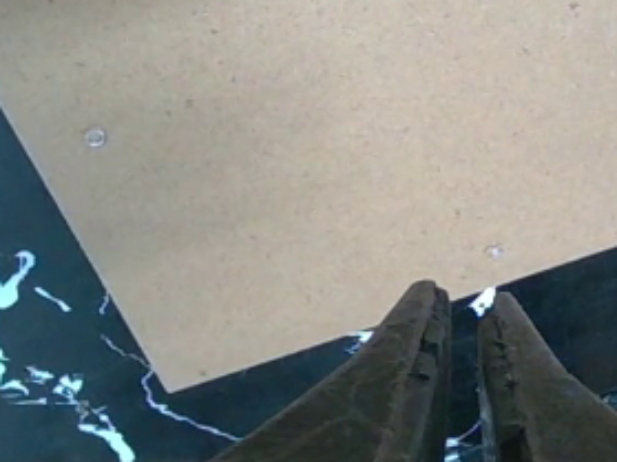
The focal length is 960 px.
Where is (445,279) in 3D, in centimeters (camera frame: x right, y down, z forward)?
(3.8, 1.3, 26.4)

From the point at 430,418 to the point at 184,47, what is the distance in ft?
0.38

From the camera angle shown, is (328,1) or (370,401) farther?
(328,1)

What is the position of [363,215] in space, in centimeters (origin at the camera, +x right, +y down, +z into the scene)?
(1.4, -0.4, 24.0)

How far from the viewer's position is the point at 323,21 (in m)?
0.20

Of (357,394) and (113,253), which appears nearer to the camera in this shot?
(357,394)

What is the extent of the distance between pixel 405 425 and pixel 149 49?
125mm

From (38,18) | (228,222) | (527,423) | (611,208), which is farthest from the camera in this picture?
(611,208)

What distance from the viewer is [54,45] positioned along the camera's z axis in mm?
192

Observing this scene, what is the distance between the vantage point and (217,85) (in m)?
0.20

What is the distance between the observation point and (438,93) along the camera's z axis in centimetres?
21.7

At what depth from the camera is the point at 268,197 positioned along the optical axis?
0.754 feet

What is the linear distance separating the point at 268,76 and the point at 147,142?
1.17 inches

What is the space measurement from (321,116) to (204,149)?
0.087 ft

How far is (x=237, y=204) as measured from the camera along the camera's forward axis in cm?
22.9

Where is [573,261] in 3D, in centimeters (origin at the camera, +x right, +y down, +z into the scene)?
(7.8, 0.9, 27.4)

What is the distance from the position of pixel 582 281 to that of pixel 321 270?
0.277ft

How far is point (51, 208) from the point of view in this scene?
223 mm

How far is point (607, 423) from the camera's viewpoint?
88mm

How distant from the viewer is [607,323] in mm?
301

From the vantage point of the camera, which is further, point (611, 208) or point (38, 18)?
point (611, 208)

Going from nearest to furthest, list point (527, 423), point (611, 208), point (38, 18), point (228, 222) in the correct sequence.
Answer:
point (527, 423), point (38, 18), point (228, 222), point (611, 208)

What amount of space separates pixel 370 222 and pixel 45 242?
0.07 m
